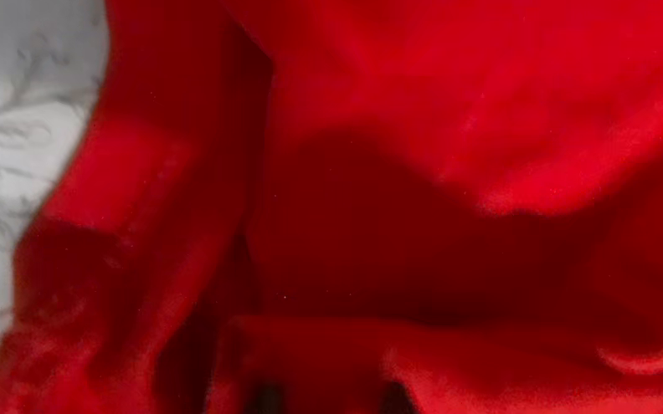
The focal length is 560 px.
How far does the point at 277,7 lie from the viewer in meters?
0.10

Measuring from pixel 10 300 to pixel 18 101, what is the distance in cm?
4.8

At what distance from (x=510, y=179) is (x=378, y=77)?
0.04 metres

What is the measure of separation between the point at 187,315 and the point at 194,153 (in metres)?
0.03

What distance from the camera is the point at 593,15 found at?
0.391 feet

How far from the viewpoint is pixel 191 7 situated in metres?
0.11

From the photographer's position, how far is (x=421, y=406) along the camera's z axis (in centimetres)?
11.9

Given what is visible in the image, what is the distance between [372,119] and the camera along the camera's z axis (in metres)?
0.13

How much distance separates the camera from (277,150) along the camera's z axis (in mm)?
126

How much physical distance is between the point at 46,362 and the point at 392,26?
97 millimetres

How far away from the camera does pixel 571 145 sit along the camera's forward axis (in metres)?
0.13

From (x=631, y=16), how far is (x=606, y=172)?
0.120 feet

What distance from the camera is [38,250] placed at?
5.34 inches

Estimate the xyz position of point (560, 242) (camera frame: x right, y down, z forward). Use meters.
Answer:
(0.058, 0.007, 0.147)

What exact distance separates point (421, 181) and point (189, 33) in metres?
0.06

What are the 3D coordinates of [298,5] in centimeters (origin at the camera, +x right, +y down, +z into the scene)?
(-0.7, -3.7, 10.6)

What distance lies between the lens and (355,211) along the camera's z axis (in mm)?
136

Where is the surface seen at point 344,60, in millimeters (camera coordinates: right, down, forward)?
(3, -29, 117)
